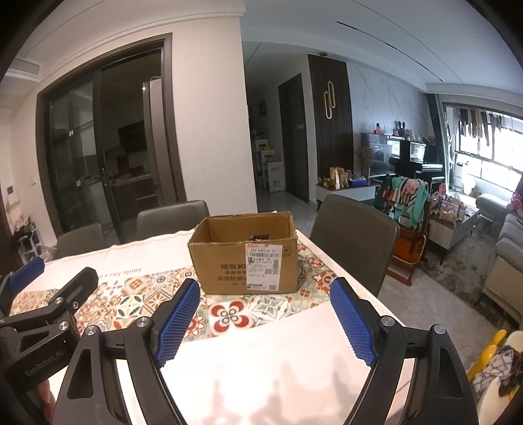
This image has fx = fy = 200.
<question>From this vantage point, how far off is the cardboard box at [231, 263]? Roughly is fine. Write numbers in words.</question>
<answer>Forty-two centimetres.</answer>
<question>In the real world, how wide is the cardboard box at [231, 263]? Roughly is fine. Write numbers in words.</question>
<answer>Twenty-two centimetres.</answer>
